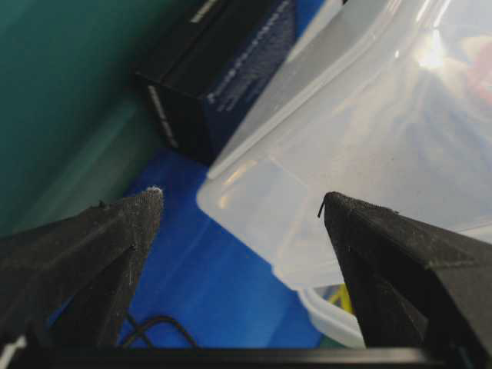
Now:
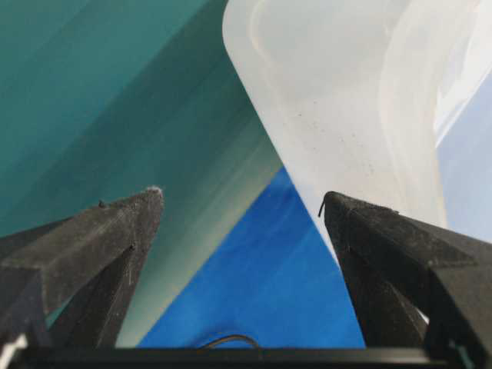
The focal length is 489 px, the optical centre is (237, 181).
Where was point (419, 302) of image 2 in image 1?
on the gripper
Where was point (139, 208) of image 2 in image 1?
on the gripper
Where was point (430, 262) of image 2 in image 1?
on the gripper
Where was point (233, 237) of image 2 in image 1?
hidden
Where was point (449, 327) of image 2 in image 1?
on the gripper
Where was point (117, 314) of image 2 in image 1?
on the gripper
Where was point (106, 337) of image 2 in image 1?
on the gripper
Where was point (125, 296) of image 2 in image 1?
on the gripper
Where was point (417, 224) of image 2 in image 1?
on the gripper
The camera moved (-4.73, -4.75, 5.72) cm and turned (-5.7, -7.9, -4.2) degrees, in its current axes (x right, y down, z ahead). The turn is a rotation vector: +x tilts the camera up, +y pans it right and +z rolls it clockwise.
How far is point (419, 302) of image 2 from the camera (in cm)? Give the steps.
In image 1: it moves with the camera, so can't triangulate
Estimated depth ≈ 9.5 cm
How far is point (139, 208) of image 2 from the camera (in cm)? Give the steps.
In image 1: it moves with the camera, so can't triangulate
Estimated depth ≈ 14.2 cm
